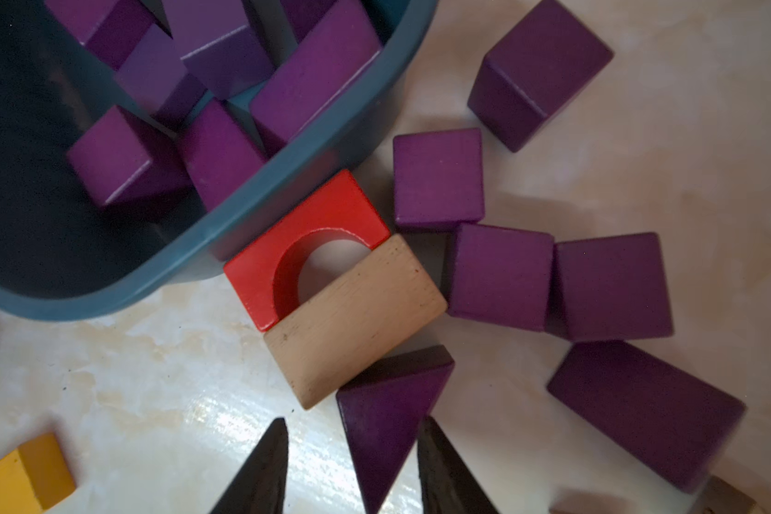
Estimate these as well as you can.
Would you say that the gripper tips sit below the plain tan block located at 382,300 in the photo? Yep.
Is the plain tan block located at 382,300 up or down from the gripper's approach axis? Up.
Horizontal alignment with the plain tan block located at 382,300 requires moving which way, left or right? Right.
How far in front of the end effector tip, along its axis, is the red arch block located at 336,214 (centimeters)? 4.3 centimeters.
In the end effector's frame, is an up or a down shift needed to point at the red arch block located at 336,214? Up.
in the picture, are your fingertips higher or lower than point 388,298 Lower.
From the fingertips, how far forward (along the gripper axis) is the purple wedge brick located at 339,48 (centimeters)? 7.8 centimeters.
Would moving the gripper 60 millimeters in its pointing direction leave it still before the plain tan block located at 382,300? Nope.
